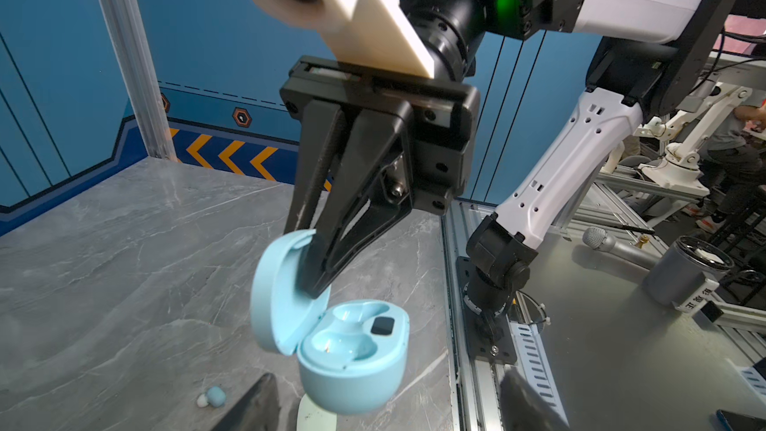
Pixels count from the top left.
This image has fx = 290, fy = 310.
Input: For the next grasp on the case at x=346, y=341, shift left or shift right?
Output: left
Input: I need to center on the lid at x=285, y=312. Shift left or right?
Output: left
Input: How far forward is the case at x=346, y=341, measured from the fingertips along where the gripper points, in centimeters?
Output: 2.1
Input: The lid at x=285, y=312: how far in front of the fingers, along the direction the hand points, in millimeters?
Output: 24
